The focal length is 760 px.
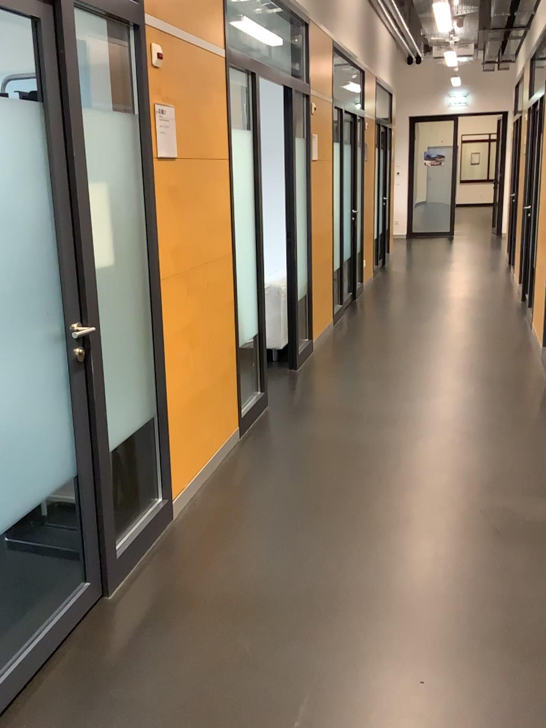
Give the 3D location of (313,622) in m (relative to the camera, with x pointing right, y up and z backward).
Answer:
(0.14, -0.88, -2.63)

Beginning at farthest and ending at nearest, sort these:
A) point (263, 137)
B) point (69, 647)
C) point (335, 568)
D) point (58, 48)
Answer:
point (263, 137) → point (335, 568) → point (69, 647) → point (58, 48)

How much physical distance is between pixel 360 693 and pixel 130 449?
1304mm

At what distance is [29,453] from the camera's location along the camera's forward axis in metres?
2.36

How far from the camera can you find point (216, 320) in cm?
393

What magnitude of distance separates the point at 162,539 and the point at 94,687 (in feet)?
3.16

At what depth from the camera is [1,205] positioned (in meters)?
2.15

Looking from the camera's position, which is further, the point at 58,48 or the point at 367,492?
the point at 367,492

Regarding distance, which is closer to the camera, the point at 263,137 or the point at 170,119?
the point at 170,119

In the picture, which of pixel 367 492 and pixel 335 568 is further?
pixel 367 492

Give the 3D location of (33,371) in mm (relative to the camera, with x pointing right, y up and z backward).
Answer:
(-746, -22, -2357)

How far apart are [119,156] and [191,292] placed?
2.93ft

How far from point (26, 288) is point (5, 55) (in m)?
1.80

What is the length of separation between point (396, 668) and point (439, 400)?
2.72 meters

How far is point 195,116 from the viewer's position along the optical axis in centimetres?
357

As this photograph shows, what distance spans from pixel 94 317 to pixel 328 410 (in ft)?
8.04

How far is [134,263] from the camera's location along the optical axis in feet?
9.80

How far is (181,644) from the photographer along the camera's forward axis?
2521 millimetres

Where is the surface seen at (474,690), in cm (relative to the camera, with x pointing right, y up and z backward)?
(59, -96, -229)

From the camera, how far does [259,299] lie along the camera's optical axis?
189 inches

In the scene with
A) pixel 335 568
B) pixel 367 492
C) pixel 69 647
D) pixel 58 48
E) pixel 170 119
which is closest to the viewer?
pixel 58 48

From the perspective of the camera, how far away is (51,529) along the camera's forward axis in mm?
3165

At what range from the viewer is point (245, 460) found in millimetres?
4079
